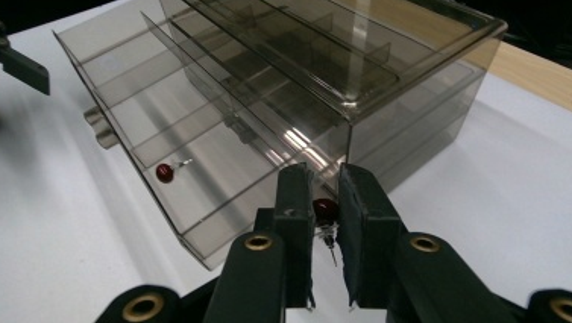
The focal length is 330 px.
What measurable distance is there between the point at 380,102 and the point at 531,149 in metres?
0.186

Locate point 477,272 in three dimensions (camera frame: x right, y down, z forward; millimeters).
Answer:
(120, 70, 204)

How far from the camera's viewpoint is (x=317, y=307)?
0.199m

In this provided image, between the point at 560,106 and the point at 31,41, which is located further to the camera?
the point at 31,41

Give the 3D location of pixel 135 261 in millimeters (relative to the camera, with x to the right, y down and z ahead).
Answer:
(-104, 69, 228)

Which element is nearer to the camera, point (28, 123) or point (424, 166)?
point (424, 166)

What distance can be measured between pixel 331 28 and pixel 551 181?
225mm

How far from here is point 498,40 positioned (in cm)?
20.0

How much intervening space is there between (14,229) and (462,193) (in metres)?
0.341

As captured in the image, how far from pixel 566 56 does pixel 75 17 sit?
5.452 feet

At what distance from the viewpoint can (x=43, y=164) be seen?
0.297m

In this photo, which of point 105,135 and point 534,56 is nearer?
point 105,135

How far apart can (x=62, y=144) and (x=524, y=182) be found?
15.54 inches

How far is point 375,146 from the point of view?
181 mm

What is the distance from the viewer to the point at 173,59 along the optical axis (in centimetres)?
24.0

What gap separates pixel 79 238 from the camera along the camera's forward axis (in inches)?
9.59

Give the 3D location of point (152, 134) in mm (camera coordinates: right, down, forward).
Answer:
(-124, -25, 308)

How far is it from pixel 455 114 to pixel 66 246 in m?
0.298

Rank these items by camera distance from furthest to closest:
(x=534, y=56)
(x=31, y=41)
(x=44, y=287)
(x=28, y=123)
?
(x=31, y=41), (x=534, y=56), (x=28, y=123), (x=44, y=287)

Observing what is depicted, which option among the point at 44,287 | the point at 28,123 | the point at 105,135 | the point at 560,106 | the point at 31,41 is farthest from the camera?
the point at 31,41

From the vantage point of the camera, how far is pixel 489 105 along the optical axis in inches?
11.66

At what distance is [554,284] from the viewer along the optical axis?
196 millimetres

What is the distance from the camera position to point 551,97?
0.324 metres
